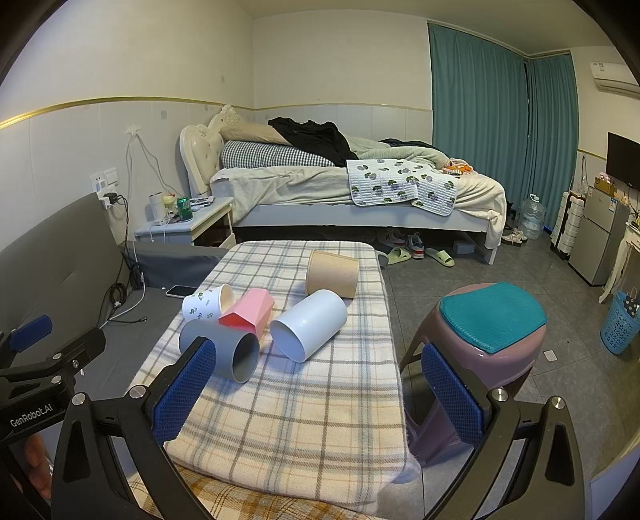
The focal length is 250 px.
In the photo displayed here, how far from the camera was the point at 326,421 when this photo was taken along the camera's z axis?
0.250 metres

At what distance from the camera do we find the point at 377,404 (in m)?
0.266

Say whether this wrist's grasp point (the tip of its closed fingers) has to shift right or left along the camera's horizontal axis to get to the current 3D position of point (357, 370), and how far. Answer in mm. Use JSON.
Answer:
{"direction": "right", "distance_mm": 51}

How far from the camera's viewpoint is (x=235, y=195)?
56.28 inches

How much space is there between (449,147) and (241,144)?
237.8 cm

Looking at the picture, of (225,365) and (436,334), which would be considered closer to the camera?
(225,365)

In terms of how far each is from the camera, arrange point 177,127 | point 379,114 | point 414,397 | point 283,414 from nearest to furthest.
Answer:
point 283,414 < point 414,397 < point 177,127 < point 379,114

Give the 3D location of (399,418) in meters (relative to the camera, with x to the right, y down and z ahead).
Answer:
(0.095, 0.179, 0.245)

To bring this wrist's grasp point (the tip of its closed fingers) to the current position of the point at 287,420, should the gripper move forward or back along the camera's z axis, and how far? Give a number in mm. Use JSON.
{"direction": "forward", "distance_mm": 123}

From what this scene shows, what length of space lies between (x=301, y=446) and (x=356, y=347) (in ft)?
0.562

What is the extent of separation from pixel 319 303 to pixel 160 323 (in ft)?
2.050

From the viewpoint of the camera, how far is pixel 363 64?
6.661 feet

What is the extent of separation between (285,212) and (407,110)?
204.8 cm

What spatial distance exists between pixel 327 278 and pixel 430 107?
2.872 m

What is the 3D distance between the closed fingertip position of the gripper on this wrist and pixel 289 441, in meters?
0.189

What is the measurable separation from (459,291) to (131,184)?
1.430 metres

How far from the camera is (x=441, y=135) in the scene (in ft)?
7.760

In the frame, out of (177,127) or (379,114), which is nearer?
(177,127)

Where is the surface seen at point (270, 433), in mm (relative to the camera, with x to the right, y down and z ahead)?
(-57, 190, 236)

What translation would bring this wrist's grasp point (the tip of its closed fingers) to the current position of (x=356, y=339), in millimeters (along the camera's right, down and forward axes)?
(55, 72, 239)

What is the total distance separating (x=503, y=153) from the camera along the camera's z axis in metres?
2.289

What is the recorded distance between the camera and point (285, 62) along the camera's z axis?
6.837ft

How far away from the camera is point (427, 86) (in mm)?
2065

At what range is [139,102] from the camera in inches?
31.99

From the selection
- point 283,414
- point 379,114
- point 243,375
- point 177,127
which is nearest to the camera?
point 283,414

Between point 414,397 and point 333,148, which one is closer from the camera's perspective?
point 414,397

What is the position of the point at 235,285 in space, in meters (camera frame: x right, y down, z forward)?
(-0.181, 0.036, 0.506)
